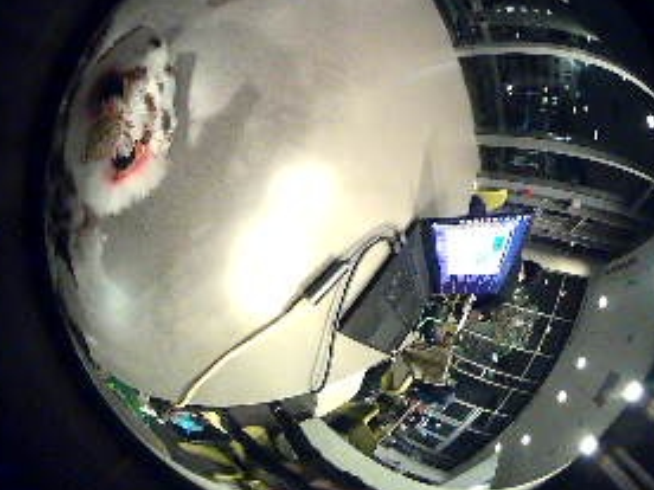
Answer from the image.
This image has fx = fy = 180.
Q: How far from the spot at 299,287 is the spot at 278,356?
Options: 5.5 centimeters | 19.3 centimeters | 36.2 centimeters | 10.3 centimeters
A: 10.3 centimeters
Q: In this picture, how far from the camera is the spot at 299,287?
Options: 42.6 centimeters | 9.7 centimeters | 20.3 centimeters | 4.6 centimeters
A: 20.3 centimeters
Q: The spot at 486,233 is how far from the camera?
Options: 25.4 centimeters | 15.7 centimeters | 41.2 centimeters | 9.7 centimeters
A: 25.4 centimeters
